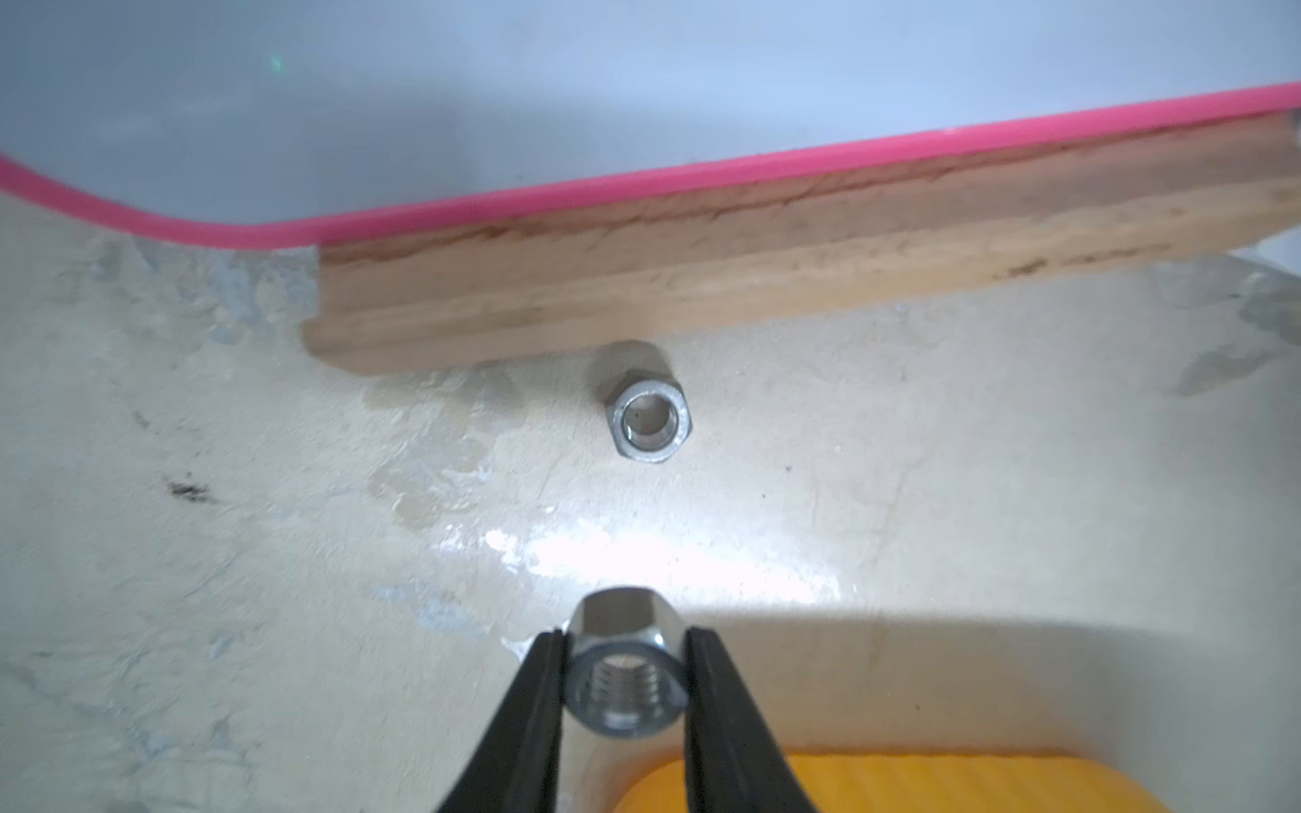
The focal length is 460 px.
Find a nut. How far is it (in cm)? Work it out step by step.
Location: (634, 696)
Endpoints: (567, 662), (684, 662)
Apparent size = 684 - 567 = 117 px
True size ≈ 2.1 cm
Depth = focal length × true size / apparent size = 460 × 2.1 / 117 = 8.3 cm
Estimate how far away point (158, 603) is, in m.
0.148
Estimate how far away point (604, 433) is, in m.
0.145
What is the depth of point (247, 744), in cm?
16.1
